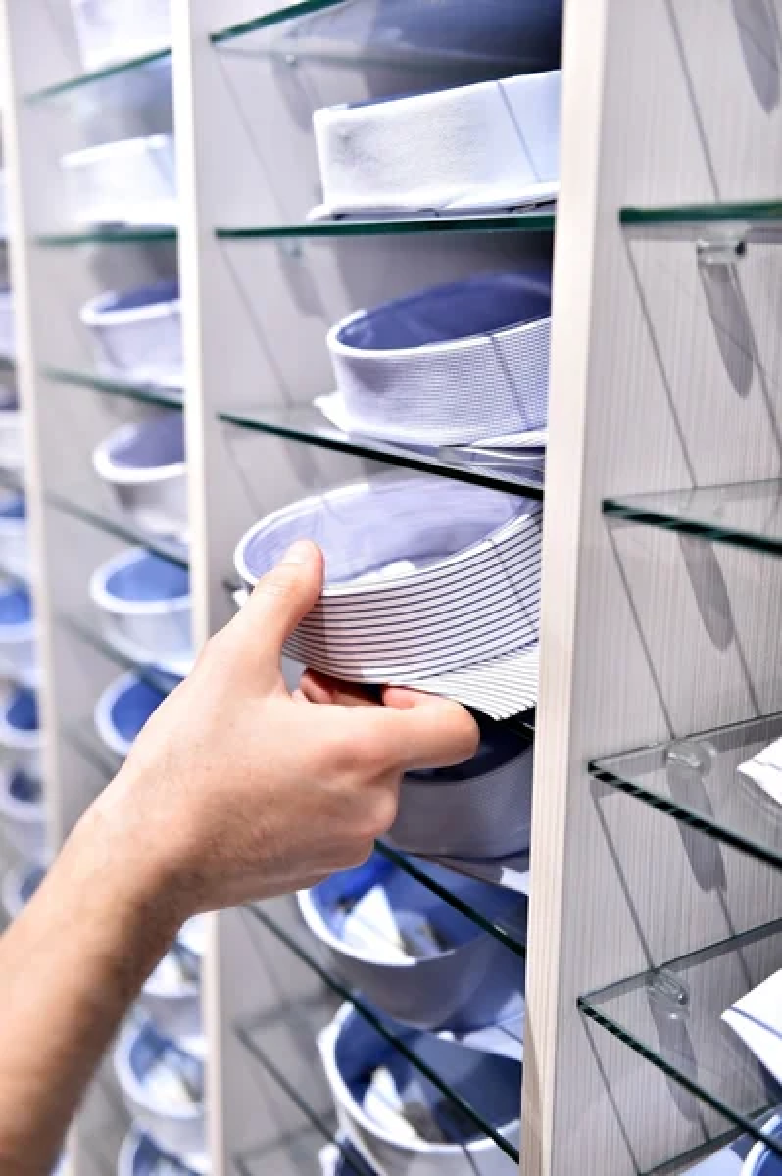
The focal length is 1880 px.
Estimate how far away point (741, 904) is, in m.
1.21
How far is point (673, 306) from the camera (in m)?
1.08
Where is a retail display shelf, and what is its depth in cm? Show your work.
Position in the image: (400, 226)
Edges: (216, 234), (553, 218)
Size in the image = √((553 − 216)² + (234 − 218)²) = 337 px
Real size ≈ 21.0 cm
Depth = focal length × real size ÷ size in the image = 1880 × 21.0 ÷ 337 = 117.2 cm
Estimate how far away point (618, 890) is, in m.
1.16
